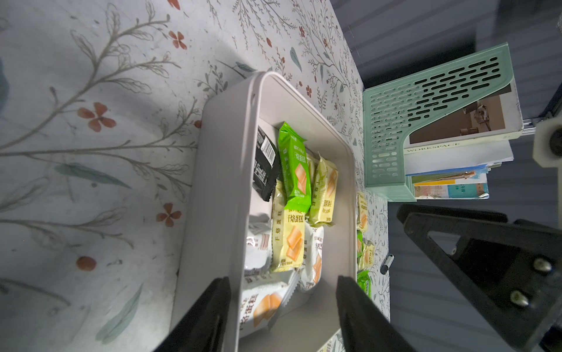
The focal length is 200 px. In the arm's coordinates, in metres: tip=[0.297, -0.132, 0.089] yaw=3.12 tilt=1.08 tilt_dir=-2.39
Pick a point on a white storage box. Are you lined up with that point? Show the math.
White storage box: pixel (215, 263)
Going straight down, the gripper lands at: (196, 265)
Offset right in the image ≈ -0.012 m (measured parallel to the ground, though from here the point appears right of the landing spot)
Offset up in the image ≈ 0.008 m
Image right, in the arm's axes = (cos(yaw), sin(yaw)) = (cos(3.12), sin(3.12)) = (-1.000, 0.022)
Image up, in the arm's axes = (-sin(yaw), cos(yaw)) = (-0.022, -1.000)
Move = offset right × image right + offset up × image up = -0.012 × (-1.000, 0.022) + 0.008 × (-0.022, -1.000) = (0.012, -0.008) m
New position = tip + move = (0.297, -0.132) + (0.012, -0.008) = (0.309, -0.140) m
Distance to move = √(0.012² + (-0.008)²) = 0.014 m
Lined up (within 0.02 m)? 0.014 < 0.02, so yes
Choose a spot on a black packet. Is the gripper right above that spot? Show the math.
Black packet: pixel (268, 159)
Going straight down, the gripper lands at: (196, 265)
Offset right in the image ≈ 0.058 m
Offset up in the image ≈ 0.082 m
Image right, in the arm's axes = (cos(yaw), sin(yaw)) = (cos(3.12), sin(3.12)) = (-1.000, 0.022)
Image up, in the arm's axes = (-sin(yaw), cos(yaw)) = (-0.022, -1.000)
Move = offset right × image right + offset up × image up = 0.058 × (-1.000, 0.022) + 0.082 × (-0.022, -1.000) = (-0.060, -0.081) m
New position = tip + move = (0.297, -0.132) + (-0.060, -0.081) = (0.237, -0.213) m
Distance to move = √((-0.060)² + (-0.081)²) = 0.101 m
Lined up (within 0.02 m)? 0.101 ≥ 0.02, so no
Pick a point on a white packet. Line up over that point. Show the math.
White packet: pixel (311, 269)
Going straight down, the gripper lands at: (196, 265)
Offset right in the image ≈ 0.128 m
Offset up in the image ≈ -0.023 m
Image right, in the arm's axes = (cos(yaw), sin(yaw)) = (cos(3.12), sin(3.12)) = (-1.000, 0.022)
Image up, in the arm's axes = (-sin(yaw), cos(yaw)) = (-0.022, -1.000)
Move = offset right × image right + offset up × image up = 0.128 × (-1.000, 0.022) + (-0.023) × (-0.022, -1.000) = (-0.127, 0.026) m
New position = tip + move = (0.297, -0.132) + (-0.127, 0.026) = (0.170, -0.106) m
Distance to move = √((-0.127)² + 0.026²) = 0.130 m
Lined up already (within 0.02 m)? 0.130 ≥ 0.02, so no
